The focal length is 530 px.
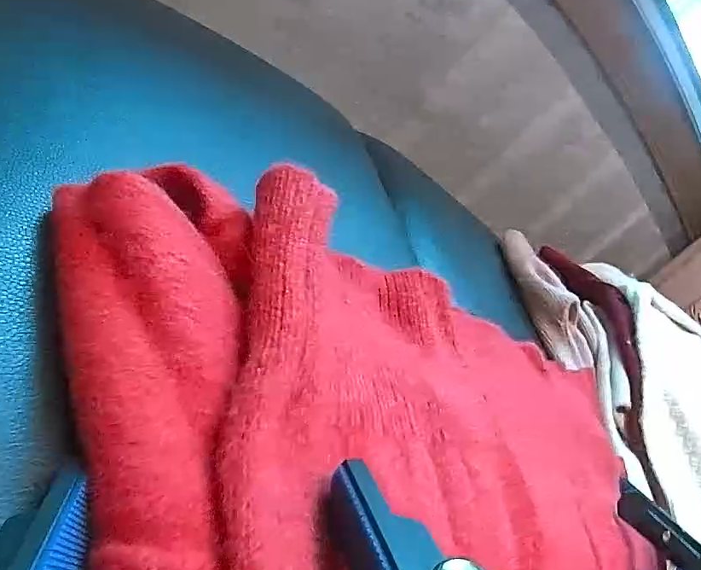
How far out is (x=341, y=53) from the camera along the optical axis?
663 millimetres

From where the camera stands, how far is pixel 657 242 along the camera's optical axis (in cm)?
106.6

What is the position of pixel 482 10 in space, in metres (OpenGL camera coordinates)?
(0.200, 0.372, -0.645)

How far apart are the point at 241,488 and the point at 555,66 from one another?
0.802 meters

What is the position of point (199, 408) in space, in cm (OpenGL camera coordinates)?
(-3.7, -3.1, -12.6)

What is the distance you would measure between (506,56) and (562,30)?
0.105m

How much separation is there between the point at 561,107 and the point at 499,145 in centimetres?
12.8

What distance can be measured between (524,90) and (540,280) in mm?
334

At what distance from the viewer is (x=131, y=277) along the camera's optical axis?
143 millimetres

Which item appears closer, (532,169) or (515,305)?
(515,305)

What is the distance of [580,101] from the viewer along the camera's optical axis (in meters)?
0.773

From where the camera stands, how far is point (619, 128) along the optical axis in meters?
0.820

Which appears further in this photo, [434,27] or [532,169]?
[532,169]

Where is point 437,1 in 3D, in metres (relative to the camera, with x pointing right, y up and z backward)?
(0.135, 0.373, -0.629)

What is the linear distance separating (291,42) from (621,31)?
516 millimetres

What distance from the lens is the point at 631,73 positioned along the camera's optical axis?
740mm

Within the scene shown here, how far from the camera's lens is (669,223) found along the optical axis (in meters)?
1.021

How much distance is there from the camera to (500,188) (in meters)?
0.888

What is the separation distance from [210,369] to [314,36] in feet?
2.007

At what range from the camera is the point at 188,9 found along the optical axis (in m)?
0.572
